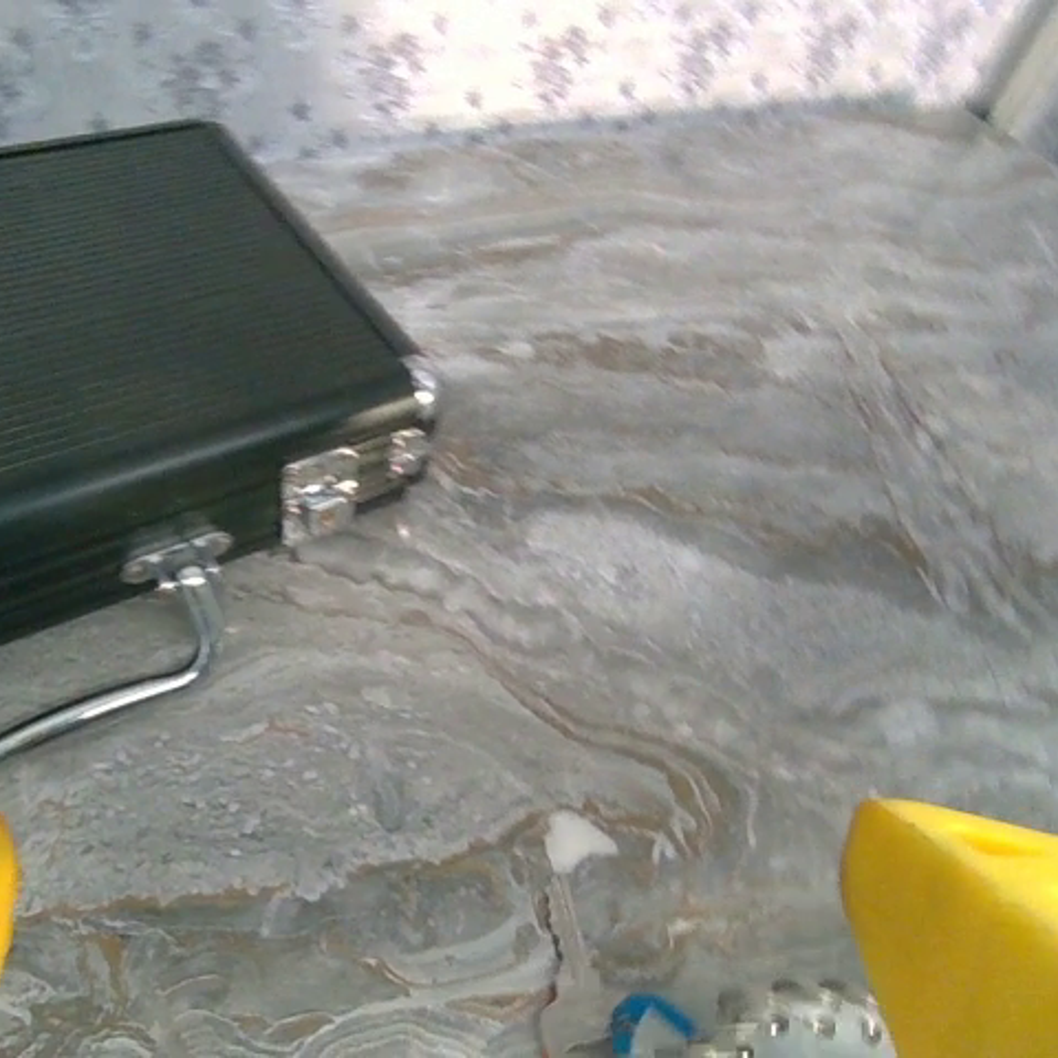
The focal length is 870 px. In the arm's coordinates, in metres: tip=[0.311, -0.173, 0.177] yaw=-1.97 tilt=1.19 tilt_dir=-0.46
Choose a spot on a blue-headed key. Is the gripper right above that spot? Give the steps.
Blue-headed key: at (649, 1019)
Where the gripper would land: below the image
Gap right in the image ~ 0.078 m
Gap up in the image ~ 0.020 m
Image right, in the arm's axes = (cos(yaw), sin(yaw)) = (cos(-1.97), sin(-1.97)) = (-0.389, -0.921)
Image up, in the arm's axes = (-sin(yaw), cos(yaw)) = (0.921, -0.389)
Move = gap right * image right + gap up * image up = 0.078 * (-0.389, -0.921) + 0.020 * (0.921, -0.389) = (-0.012, -0.080) m
New position = tip + move = (0.311, -0.173) + (-0.012, -0.080) = (0.299, -0.253) m
Distance to move = sqrt((-0.012)**2 + (-0.080)**2) = 0.081 m
Lined up (within 0.02 m)? 0.081 >= 0.02, so no
